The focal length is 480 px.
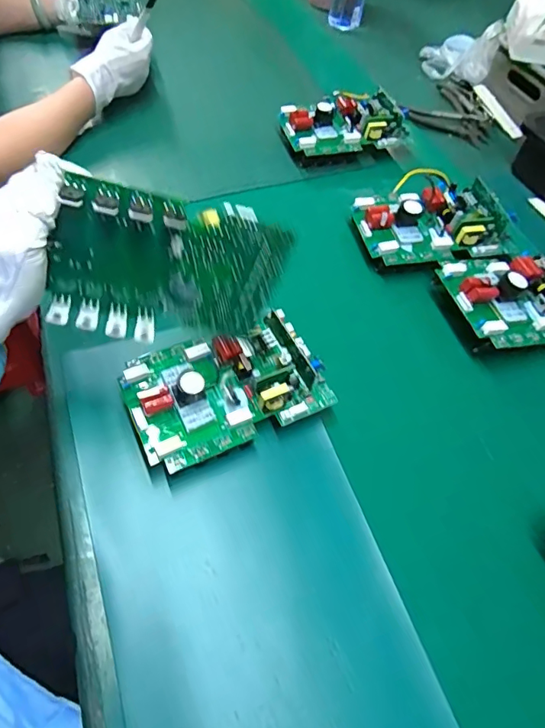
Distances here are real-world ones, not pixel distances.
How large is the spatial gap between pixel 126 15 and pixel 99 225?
54.1 cm

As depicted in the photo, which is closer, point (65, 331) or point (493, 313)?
point (65, 331)

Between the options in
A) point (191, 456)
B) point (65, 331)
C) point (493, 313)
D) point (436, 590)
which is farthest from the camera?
point (436, 590)

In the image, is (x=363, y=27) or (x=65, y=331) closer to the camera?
(x=65, y=331)

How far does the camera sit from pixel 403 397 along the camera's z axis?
683 millimetres

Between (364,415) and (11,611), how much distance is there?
0.479 metres

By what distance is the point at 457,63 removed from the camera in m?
0.855

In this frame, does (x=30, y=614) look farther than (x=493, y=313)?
No

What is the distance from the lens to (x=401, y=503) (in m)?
0.663

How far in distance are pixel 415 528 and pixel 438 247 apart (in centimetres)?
34.6

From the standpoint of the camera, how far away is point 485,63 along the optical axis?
81.4 centimetres

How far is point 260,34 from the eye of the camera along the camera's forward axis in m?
1.066

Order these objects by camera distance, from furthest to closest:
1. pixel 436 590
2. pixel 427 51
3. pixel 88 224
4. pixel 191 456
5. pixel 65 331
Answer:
pixel 427 51, pixel 436 590, pixel 65 331, pixel 191 456, pixel 88 224

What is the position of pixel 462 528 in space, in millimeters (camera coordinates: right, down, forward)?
(217, 188, 617)

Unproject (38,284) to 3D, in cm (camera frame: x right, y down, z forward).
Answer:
(-16.4, -5.6, 31.1)

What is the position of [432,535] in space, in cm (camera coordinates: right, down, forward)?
(18.7, 20.4, 63.2)

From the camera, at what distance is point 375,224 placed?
57.5 cm

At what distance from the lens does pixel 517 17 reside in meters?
0.739

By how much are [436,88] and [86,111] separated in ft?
2.016

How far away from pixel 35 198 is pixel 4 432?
3.264 ft

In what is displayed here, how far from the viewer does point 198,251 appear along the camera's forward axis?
1.134 ft

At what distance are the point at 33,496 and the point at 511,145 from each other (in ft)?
3.829

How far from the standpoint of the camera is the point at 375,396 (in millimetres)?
696
